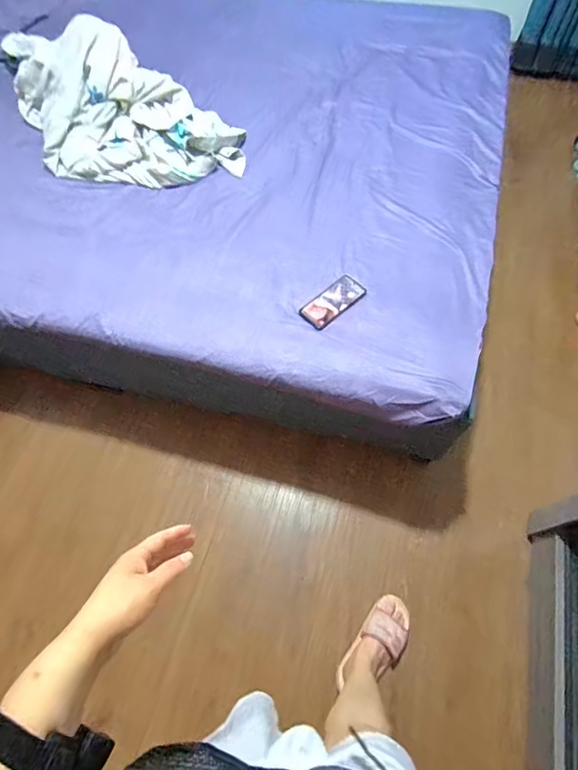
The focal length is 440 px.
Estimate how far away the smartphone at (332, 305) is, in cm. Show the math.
Edge pixels: (307, 322), (359, 281)
Actual size across the view ≈ 16.6 cm
Size in the image = √((359 - 307)² + (322 - 281)²) = 66 px
Distance = focal length · actual size / size in the image = 440 · 16.6 / 66 = 110.7 cm
